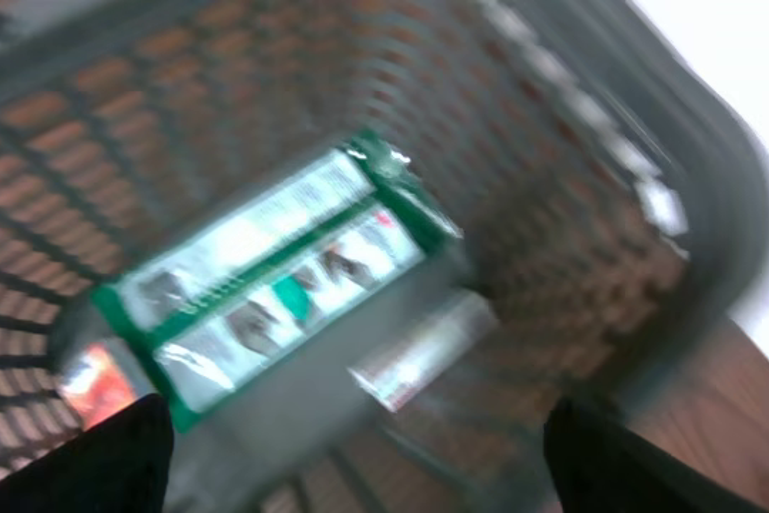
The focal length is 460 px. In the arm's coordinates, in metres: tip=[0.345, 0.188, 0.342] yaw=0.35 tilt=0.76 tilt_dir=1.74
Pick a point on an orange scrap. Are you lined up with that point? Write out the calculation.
Orange scrap: at (89, 385)
Where the gripper would land if lowered vertically: (289, 398)
Gap right in the image ≈ -0.154 m
Gap up in the image ≈ 0.008 m
Image right, in the arm's axes = (cos(yaw), sin(yaw)) = (cos(0.35), sin(0.35)) = (0.939, 0.343)
Image up, in the arm's axes = (-sin(yaw), cos(yaw)) = (-0.343, 0.939)
Move = gap right × image right + gap up × image up = -0.154 × (0.939, 0.343) + 0.008 × (-0.343, 0.939) = (-0.147, -0.045) m
Goal = tip + move = (0.345, 0.188) + (-0.147, -0.045) = (0.198, 0.143) m
Length of the move = √((-0.147)² + (-0.045)²) = 0.154 m
Lined up (within 0.02 m)? 0.154 ≥ 0.02, so no
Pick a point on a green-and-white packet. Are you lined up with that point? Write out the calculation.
Green-and-white packet: at (275, 271)
Where the gripper would land if lowered vertically: (289, 398)
Gap right in the image ≈ -0.018 m
Gap up in the image ≈ 0.110 m
Image right, in the arm's axes = (cos(yaw), sin(yaw)) = (cos(0.35), sin(0.35)) = (0.939, 0.343)
Image up, in the arm's axes = (-sin(yaw), cos(yaw)) = (-0.343, 0.939)
Move = gap right × image right + gap up × image up = -0.018 × (0.939, 0.343) + 0.110 × (-0.343, 0.939) = (-0.055, 0.097) m
Goal = tip + move = (0.345, 0.188) + (-0.055, 0.097) = (0.290, 0.285) m
Length of the move = √((-0.055)² + 0.097²) = 0.112 m
Lined up (within 0.02 m)? 0.112 ≥ 0.02, so no
